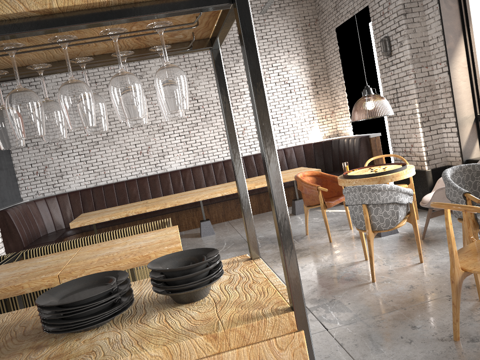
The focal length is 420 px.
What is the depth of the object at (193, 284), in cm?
147.8
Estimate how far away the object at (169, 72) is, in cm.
128.7
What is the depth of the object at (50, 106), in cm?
149.5
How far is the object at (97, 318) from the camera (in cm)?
144.1
